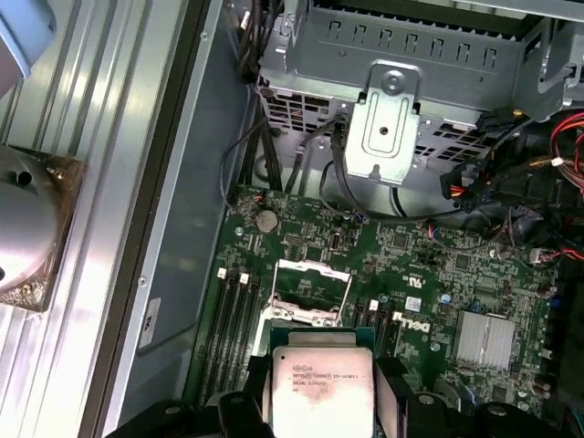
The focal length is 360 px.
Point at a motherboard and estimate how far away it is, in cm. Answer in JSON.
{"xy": [451, 307], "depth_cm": 32.2}
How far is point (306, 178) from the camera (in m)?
0.35
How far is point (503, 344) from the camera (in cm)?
30.8
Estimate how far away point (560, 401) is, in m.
0.30
